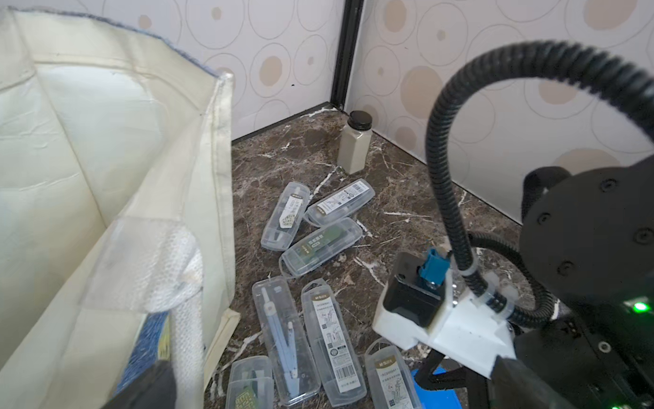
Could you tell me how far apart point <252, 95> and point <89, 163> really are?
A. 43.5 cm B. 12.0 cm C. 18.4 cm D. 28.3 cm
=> A.
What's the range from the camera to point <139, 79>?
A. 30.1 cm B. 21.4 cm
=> B.
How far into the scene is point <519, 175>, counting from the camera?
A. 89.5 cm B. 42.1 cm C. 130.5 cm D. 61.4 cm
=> D.
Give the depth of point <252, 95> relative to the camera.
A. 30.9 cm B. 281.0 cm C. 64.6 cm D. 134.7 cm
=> C.
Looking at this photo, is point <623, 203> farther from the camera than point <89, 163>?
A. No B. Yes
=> A.
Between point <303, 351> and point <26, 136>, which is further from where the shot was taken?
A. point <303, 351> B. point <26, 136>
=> A.
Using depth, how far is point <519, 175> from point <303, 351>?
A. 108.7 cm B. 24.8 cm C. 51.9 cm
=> C.
